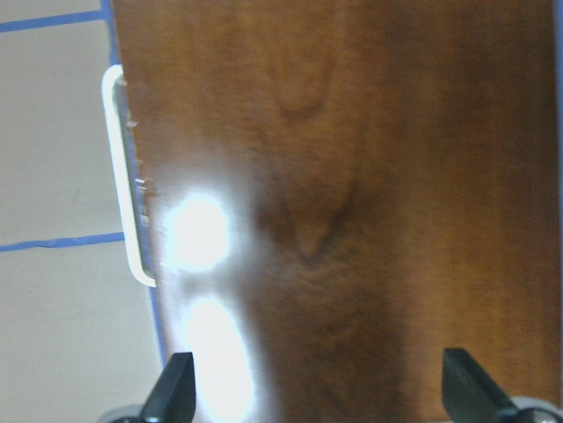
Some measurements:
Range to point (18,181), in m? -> The depth is 0.457 m.
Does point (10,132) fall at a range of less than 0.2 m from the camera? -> no
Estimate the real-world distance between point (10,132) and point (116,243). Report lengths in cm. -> I get 16.7 cm.
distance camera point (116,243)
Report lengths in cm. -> I'd estimate 47.8 cm.
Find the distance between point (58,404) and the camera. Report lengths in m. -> Its depth is about 0.501 m.
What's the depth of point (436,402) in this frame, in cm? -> It's 26.8 cm away.
